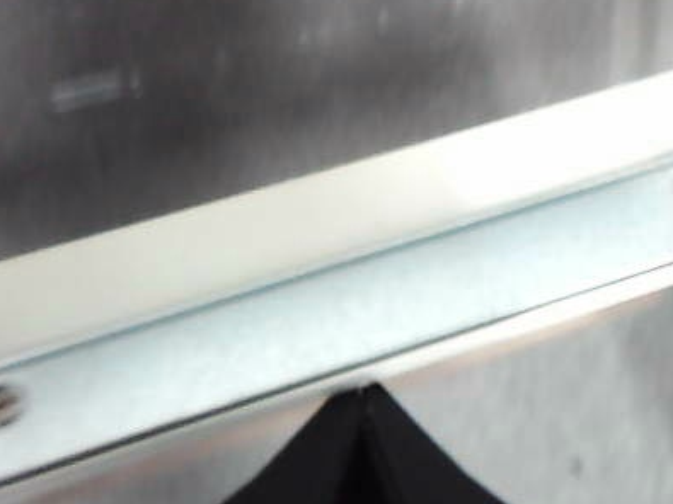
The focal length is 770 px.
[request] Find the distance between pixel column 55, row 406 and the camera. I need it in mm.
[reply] Around 132 mm.
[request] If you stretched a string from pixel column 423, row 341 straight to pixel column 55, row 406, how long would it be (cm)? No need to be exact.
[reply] That's roughly 6 cm.
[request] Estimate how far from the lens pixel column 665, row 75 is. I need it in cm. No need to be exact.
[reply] Depth: 17 cm.
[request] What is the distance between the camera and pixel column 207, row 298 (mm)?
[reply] 146 mm or so.
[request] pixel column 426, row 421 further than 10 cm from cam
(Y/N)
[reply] Y
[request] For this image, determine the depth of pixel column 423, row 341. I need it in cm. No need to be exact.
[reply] Approximately 13 cm.
